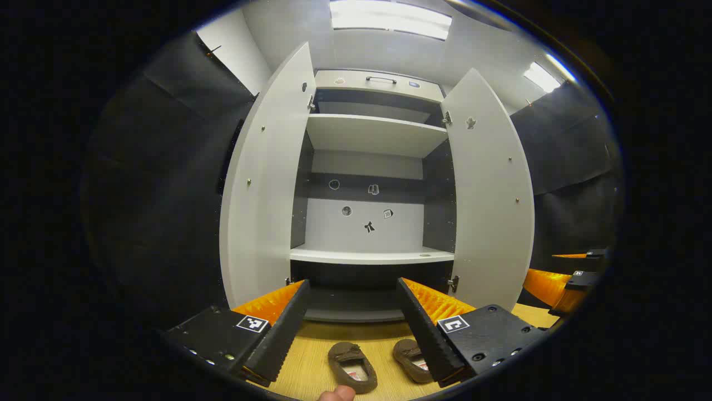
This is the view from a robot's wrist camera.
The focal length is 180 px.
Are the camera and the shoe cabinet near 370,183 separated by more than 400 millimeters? yes
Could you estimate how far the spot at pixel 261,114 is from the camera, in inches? 7.9 inches
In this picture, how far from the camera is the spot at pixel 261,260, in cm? 24.1 centimeters
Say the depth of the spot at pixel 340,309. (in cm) 41.7 centimeters
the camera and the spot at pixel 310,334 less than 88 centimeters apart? yes
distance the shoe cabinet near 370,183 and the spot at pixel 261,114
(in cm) 53.5 centimeters
